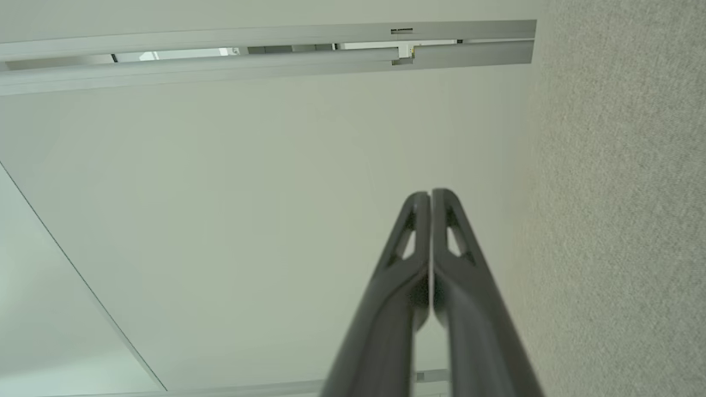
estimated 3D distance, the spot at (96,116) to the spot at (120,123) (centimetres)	3.3
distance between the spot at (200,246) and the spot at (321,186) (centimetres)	25.8
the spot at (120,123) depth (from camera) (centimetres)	66.6
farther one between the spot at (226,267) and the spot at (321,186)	spot at (226,267)
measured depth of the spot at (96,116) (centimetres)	66.1
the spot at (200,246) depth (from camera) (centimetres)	80.2
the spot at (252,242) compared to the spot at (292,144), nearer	spot at (292,144)
